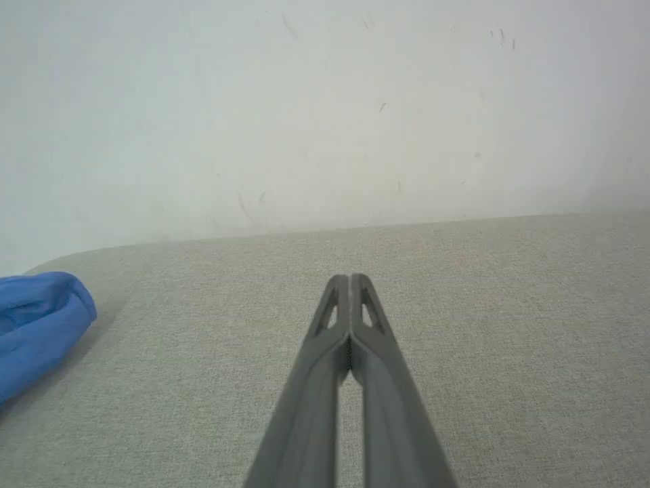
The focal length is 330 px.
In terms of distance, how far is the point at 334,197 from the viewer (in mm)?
580

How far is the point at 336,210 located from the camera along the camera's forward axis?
595mm

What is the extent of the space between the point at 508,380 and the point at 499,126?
0.417 metres

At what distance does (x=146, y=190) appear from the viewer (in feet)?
1.924

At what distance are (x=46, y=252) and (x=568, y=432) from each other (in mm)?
831

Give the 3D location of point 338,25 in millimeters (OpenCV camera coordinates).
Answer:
(18, -287, 431)

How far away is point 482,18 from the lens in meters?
0.413

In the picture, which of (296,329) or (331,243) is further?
(331,243)

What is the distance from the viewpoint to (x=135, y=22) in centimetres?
44.2

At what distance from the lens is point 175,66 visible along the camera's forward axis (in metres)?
0.472

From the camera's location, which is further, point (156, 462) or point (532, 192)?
point (532, 192)

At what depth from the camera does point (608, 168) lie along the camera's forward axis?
52.6 centimetres

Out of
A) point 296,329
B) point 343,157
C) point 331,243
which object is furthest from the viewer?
point 343,157

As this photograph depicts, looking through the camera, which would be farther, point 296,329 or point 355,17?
point 355,17

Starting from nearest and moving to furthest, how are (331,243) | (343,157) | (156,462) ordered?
(156,462)
(331,243)
(343,157)

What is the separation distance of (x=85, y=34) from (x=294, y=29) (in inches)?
10.84

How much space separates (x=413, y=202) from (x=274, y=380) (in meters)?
0.418

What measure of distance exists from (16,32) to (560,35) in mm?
737

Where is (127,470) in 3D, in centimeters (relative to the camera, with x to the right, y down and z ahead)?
(-12.1, 13.9, 21.6)

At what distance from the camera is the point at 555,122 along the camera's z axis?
486 mm

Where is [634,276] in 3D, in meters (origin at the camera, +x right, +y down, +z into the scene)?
(0.301, 0.033, 0.292)

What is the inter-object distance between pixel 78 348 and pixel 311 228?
37.9 centimetres

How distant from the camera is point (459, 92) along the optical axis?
46.9cm
